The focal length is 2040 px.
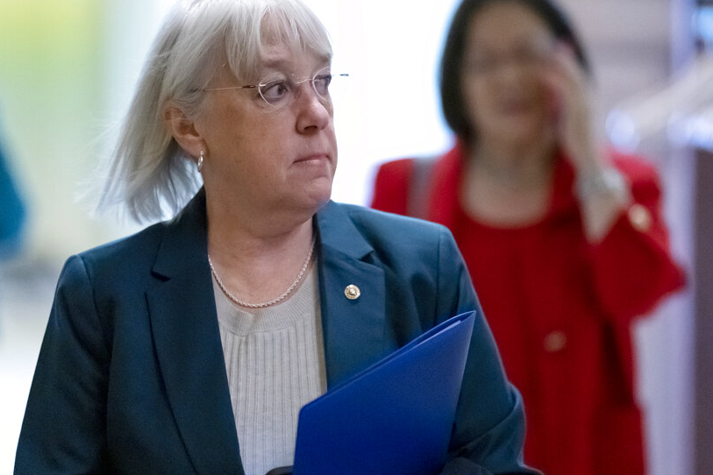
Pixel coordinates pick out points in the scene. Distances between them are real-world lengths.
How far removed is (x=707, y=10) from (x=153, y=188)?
13.6ft

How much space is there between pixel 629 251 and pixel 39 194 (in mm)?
3618

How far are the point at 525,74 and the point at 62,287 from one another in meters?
2.24

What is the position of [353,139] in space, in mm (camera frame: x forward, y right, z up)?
(6699, -9, 321)

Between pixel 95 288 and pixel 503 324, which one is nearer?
pixel 95 288

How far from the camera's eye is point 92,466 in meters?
2.57

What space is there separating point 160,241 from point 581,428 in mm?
2109

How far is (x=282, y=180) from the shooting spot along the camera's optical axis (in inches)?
99.5

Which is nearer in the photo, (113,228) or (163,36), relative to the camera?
(163,36)

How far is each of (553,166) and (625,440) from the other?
0.67 m

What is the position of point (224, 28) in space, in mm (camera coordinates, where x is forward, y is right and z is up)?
(2500, -161, 256)

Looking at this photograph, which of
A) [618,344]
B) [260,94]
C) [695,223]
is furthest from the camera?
[695,223]

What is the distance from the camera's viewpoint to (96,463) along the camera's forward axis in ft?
8.49

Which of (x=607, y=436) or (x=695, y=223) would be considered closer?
(x=607, y=436)

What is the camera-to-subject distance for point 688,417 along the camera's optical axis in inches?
280

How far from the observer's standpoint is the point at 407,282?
2.67m

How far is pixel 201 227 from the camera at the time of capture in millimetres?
2785

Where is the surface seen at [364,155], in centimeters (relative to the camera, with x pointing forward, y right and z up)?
(677, 3, 27)

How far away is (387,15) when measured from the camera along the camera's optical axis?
6.87m

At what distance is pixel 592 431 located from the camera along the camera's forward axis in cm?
476

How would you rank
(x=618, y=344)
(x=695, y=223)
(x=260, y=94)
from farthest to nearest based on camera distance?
1. (x=695, y=223)
2. (x=618, y=344)
3. (x=260, y=94)

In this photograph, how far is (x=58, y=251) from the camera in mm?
7826

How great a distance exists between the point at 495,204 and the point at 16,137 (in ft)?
11.2
